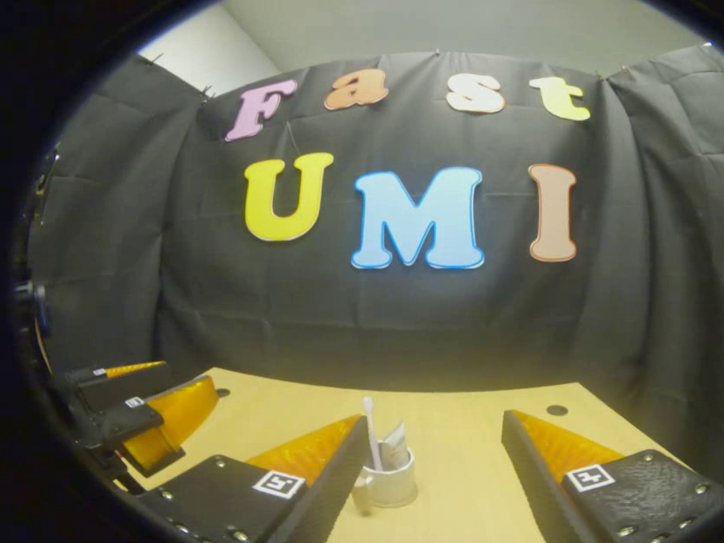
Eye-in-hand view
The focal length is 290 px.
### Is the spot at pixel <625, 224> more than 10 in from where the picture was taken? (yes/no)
yes

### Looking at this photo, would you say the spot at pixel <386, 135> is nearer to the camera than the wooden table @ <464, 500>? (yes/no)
no

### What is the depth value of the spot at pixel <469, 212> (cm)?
64.7 cm

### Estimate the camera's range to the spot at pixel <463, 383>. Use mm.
648 mm

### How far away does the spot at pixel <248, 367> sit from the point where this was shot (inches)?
32.6 in

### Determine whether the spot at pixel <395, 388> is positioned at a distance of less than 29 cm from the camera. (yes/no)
no

